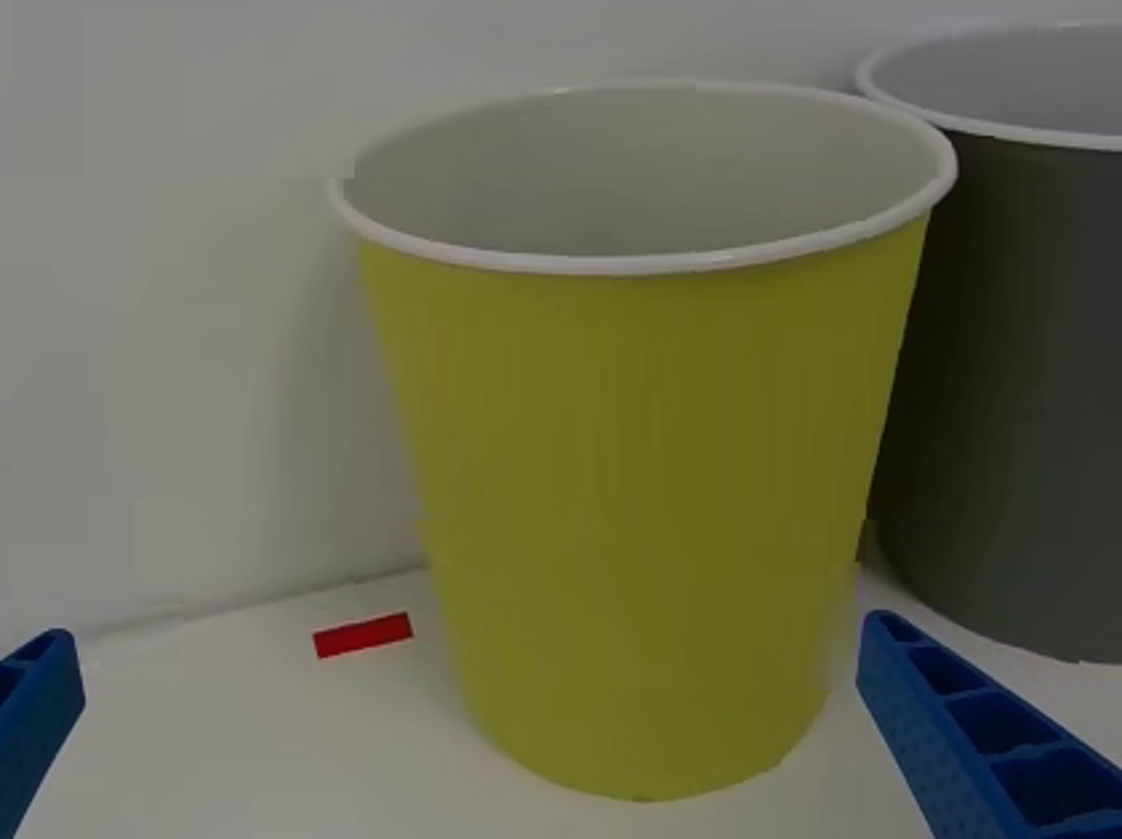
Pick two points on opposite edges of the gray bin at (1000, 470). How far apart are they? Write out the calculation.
Physical size ~ 27.5 cm
Edge pixels: (990, 33), (990, 635)
Size in pixels = 635 - 33 = 602 px
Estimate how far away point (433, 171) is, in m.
0.430
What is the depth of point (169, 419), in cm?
47.6
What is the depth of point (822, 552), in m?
0.358
